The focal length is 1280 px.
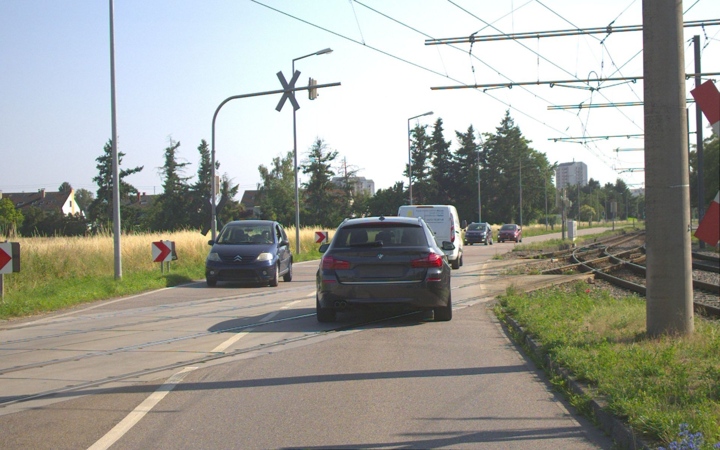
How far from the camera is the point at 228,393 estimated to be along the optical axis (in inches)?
412

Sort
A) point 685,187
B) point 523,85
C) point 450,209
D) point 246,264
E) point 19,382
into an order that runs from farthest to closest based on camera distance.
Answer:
point 523,85 → point 450,209 → point 246,264 → point 685,187 → point 19,382

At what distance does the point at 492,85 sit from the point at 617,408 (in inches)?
1304

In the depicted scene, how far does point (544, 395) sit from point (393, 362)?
2530 mm

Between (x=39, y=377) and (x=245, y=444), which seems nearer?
(x=245, y=444)

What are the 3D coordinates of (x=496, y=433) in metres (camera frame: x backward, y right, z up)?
(-8.70, 0.94, -1.44)

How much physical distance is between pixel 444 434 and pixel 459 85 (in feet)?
109

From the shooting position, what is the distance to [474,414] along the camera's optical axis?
9.52 metres

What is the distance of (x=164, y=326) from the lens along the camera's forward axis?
17506mm

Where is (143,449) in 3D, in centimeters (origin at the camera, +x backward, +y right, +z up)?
(-816, -136, -145)

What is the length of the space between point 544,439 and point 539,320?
285 inches

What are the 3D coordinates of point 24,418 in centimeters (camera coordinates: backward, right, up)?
(-910, -236, -139)

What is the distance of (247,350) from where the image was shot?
14.0m

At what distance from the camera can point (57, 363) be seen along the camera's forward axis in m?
12.8

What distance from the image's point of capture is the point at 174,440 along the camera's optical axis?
27.5 ft

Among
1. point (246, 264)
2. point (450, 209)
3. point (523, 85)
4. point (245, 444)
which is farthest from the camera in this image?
point (523, 85)

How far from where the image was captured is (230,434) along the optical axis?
28.2 feet

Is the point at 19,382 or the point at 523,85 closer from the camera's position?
the point at 19,382

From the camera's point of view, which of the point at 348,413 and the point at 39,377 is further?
the point at 39,377

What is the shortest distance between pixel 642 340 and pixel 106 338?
6.56 m

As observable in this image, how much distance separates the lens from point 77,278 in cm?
2667

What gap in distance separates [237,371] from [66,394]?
184 centimetres

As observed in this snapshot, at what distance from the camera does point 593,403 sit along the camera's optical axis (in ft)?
31.4
